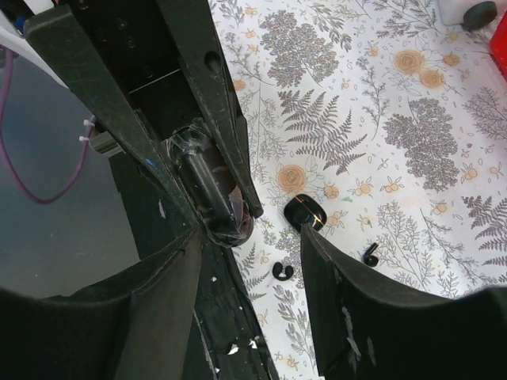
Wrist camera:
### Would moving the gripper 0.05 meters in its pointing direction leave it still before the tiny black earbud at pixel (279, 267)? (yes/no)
Yes

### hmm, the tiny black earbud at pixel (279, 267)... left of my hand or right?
right

